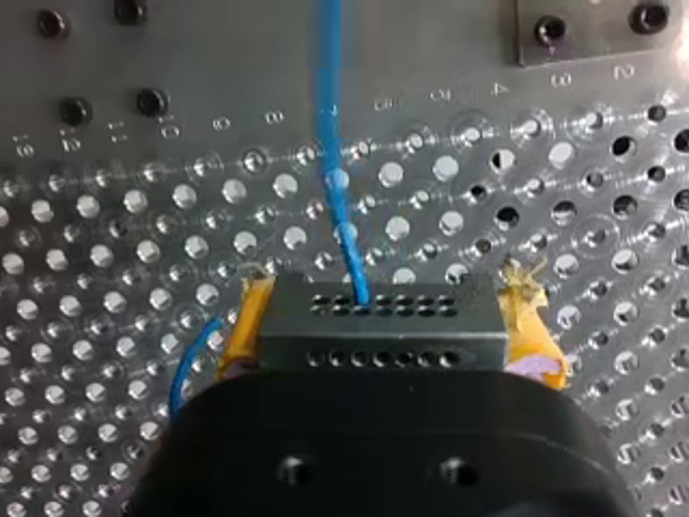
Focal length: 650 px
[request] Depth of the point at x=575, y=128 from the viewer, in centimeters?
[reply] 22.4 cm.
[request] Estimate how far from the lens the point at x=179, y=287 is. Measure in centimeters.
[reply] 26.9 cm.
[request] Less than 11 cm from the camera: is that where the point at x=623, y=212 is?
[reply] No.
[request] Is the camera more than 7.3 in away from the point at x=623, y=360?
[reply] Yes.
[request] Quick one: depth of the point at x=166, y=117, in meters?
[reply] 0.248 m.
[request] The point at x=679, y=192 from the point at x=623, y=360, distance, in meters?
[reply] 0.073 m.
